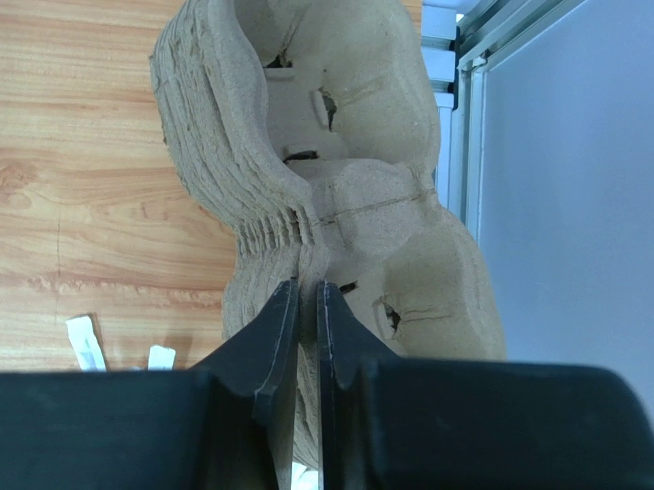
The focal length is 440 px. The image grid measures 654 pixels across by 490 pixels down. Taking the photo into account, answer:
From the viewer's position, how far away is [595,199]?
223 millimetres

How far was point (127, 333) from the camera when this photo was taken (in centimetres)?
24.7

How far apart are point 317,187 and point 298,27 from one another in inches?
3.13

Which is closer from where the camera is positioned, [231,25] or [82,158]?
[231,25]

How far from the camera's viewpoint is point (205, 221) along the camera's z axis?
0.256 m

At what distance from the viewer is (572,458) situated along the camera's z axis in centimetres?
3.1

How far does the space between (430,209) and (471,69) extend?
16.7cm

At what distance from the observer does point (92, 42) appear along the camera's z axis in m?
0.245

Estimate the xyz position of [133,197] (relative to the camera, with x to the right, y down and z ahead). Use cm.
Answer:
(-11.3, -2.7, 24.9)

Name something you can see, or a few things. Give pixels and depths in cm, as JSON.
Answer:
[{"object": "top carrier", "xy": [355, 205], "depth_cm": 16.3}]

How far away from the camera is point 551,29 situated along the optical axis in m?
0.252

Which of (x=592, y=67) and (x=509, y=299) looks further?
(x=509, y=299)

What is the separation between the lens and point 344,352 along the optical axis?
88 millimetres

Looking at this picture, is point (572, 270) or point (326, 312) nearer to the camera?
point (326, 312)

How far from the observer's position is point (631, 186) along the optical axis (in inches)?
8.04

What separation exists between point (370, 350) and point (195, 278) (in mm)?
186

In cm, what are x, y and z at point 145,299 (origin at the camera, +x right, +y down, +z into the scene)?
(-10.5, 3.2, 24.9)

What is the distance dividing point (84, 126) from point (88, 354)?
13.1 cm
